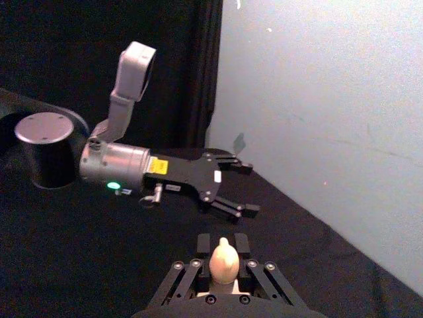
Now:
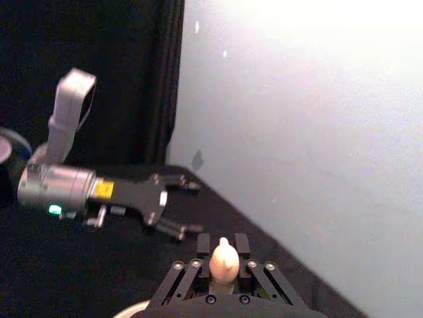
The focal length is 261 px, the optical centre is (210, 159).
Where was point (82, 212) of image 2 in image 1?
[139, 188]
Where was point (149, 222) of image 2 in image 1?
[205, 200]
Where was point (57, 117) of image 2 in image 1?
[120, 90]
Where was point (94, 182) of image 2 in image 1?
[149, 160]
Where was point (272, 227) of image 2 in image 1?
[323, 212]
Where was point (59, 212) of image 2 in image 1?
[116, 188]
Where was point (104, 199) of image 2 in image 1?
[160, 176]
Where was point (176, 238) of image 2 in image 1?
[233, 216]
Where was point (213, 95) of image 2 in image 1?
[257, 75]
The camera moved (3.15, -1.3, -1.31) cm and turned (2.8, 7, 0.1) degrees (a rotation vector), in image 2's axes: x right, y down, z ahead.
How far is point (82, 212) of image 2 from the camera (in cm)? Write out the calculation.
Match in image 1: (139, 188)
Lens distortion: small
With the camera's turn undone = (139, 188) rotated by (-2.8, -7, -0.1) degrees = (103, 203)
Shift in x = 103 - 82 = 21 px
Pixels from centre = 103 - 210 = -107 px
Depth = (focal length · move right - pixels from centre · move ahead) / shift = (261 · 3.15 - (-107) · (-1.31)) / 21 = (822.15 - 140.17) / 21 = 681.98 / 21 = 32.5 cm
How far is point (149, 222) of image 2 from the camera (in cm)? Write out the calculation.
Match in image 1: (205, 200)
Lens distortion: small
With the camera's turn undone = (205, 200) rotated by (-2.8, -7, -0.1) degrees = (173, 214)
Shift in x = 173 - 149 = 24 px
Pixels from centre = 173 - 210 = -37 px
Depth = (focal length · move right - pixels from centre · move ahead) / shift = (261 · 3.15 - (-37) · (-1.31)) / 24 = (822.15 - 48.47) / 24 = 773.68 / 24 = 32.2 cm
